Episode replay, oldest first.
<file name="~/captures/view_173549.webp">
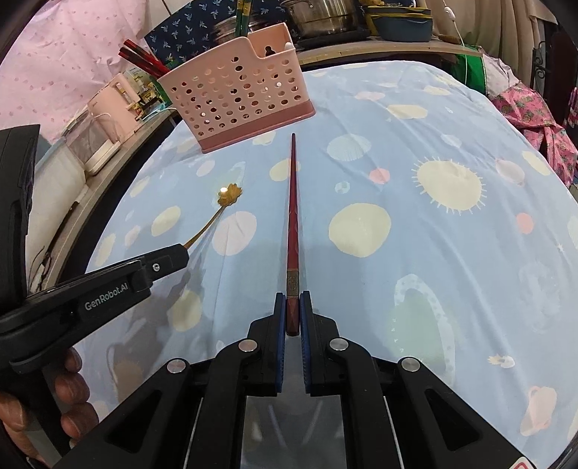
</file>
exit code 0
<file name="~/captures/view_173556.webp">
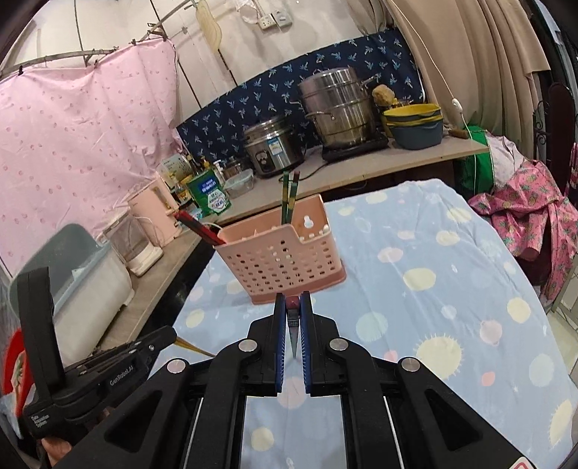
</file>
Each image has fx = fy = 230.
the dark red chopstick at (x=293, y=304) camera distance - 12 cm
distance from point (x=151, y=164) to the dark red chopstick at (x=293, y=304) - 134 cm
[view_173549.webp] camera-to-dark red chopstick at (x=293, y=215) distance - 17 cm
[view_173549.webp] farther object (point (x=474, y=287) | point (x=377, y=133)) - point (x=377, y=133)
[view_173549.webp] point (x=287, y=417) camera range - 10 cm
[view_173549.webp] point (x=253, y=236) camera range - 19 cm
